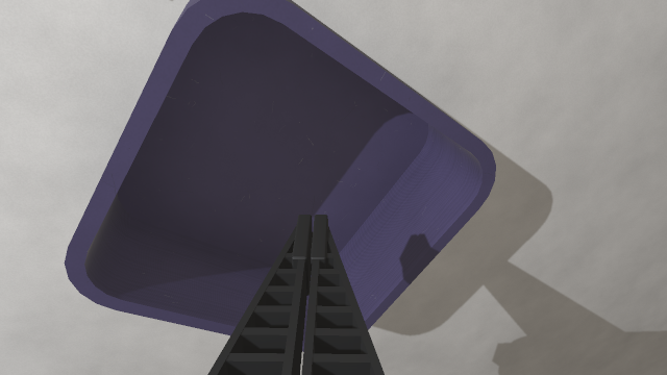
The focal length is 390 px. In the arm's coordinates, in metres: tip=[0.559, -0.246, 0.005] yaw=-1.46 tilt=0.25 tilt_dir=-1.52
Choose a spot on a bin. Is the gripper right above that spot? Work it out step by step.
Bin: pixel (267, 166)
Going straight down, the gripper lands at: (284, 138)
Offset right in the picture ≈ -0.011 m
Offset up in the picture ≈ -0.015 m
Picture right, in the arm's axes = (cos(yaw), sin(yaw)) = (cos(-1.46), sin(-1.46)) = (0.111, -0.994)
Picture up, in the arm's axes = (-sin(yaw), cos(yaw)) = (0.994, 0.111)
Move = offset right × picture right + offset up × picture up = -0.011 × (0.111, -0.994) + (-0.015) × (0.994, 0.111) = (-0.016, 0.009) m
Goal = tip + move = (0.559, -0.246) + (-0.016, 0.009) = (0.543, -0.237) m
Length of the move = √((-0.016)² + 0.009²) = 0.018 m
Lined up (within 0.02 m)? 0.018 < 0.02, so yes
